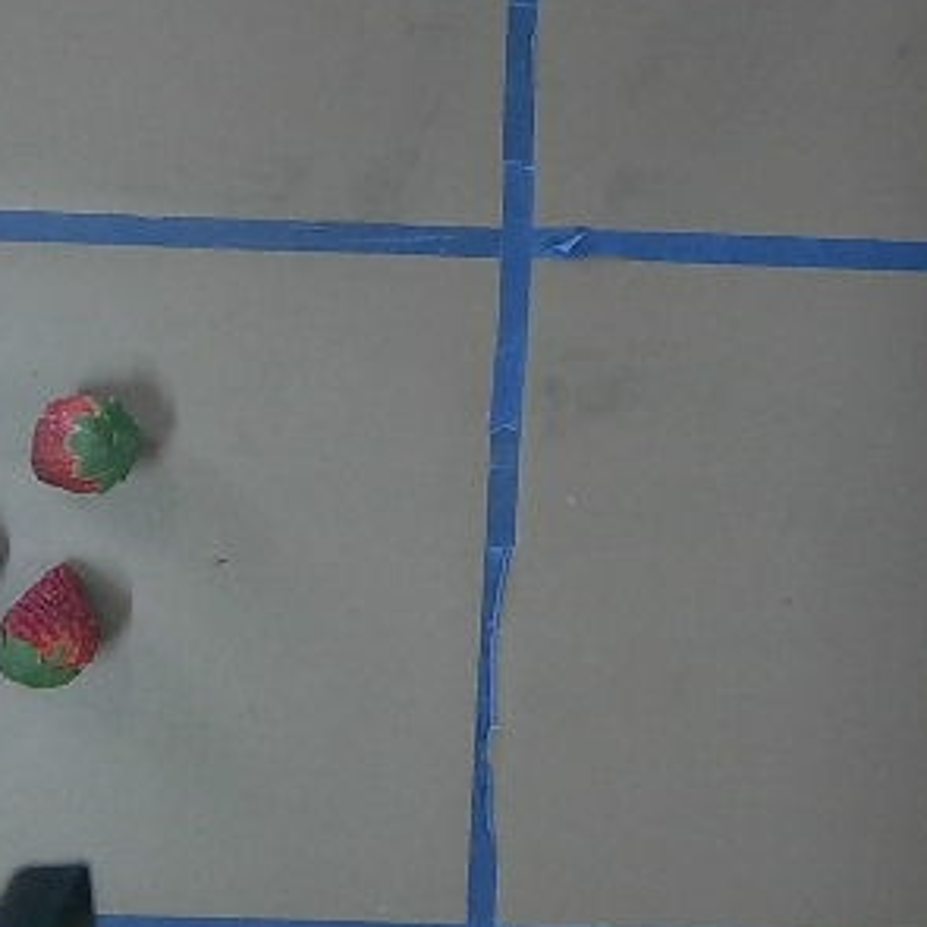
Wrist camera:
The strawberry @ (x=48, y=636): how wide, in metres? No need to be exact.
About 0.03 metres
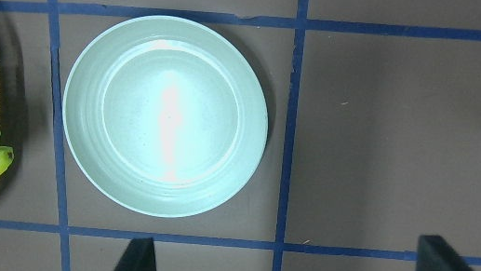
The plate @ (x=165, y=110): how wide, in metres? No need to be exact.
About 0.19 metres
